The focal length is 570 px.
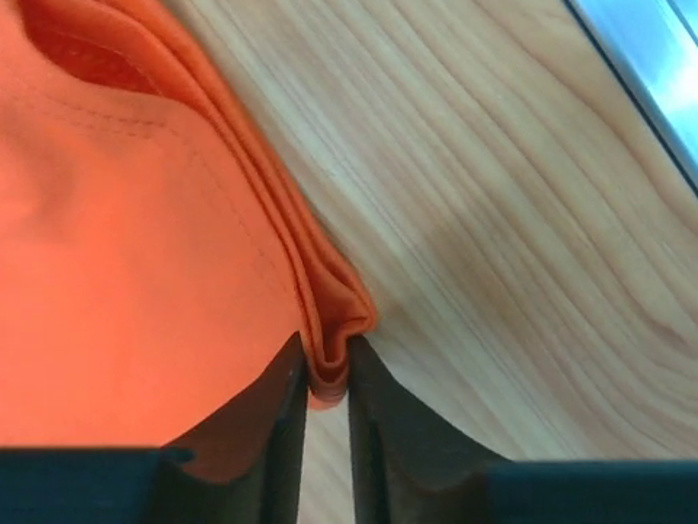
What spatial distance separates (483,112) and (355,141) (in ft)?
0.090

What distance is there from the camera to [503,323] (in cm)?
12.6

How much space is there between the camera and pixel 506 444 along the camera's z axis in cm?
14.2

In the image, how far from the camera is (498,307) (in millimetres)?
125

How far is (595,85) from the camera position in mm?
96

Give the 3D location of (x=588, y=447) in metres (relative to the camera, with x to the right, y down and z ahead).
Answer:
(0.056, 0.043, 0.132)

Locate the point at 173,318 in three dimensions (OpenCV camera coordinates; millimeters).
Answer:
(-48, 15, 153)

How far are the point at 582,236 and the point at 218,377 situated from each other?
10.1 cm

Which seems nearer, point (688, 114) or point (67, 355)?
point (688, 114)

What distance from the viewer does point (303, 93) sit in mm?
120

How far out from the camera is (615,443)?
128mm

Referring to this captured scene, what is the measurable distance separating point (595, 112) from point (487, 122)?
0.018 meters

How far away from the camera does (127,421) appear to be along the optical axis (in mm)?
178

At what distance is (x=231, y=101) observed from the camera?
0.405 ft

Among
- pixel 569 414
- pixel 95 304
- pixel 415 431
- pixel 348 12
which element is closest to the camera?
pixel 415 431

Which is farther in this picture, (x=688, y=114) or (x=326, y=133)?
(x=326, y=133)

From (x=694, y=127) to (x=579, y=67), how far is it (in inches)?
0.81

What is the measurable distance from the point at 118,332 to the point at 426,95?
11.1 centimetres

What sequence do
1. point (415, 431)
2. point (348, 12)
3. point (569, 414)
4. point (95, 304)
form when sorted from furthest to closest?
point (95, 304)
point (569, 414)
point (348, 12)
point (415, 431)

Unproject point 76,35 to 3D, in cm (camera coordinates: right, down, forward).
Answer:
(-6.3, -5.2, 12.9)

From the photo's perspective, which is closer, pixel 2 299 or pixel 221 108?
pixel 221 108

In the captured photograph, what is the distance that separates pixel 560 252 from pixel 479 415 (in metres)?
0.050

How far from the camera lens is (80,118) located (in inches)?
5.32
